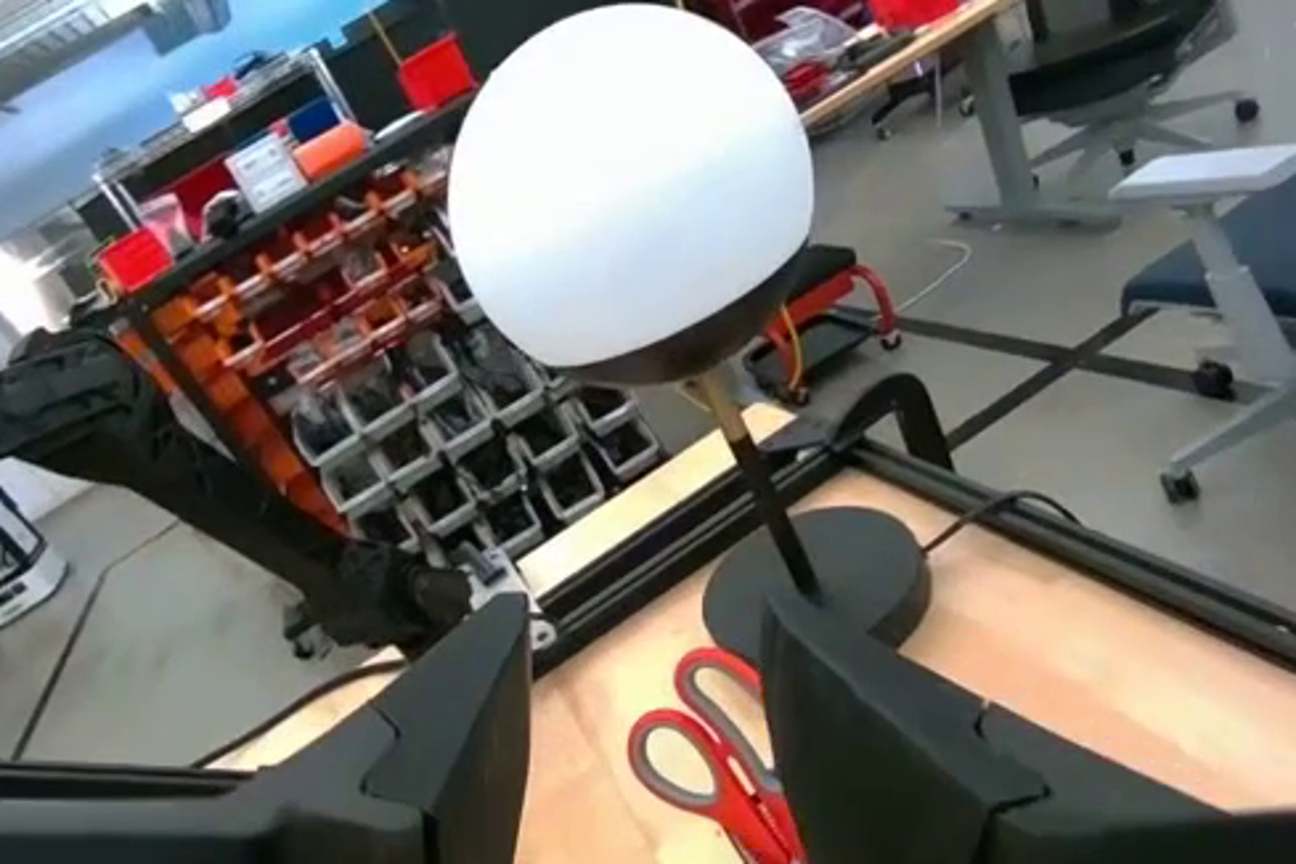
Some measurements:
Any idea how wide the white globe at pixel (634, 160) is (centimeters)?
My estimate is 18.2 cm.
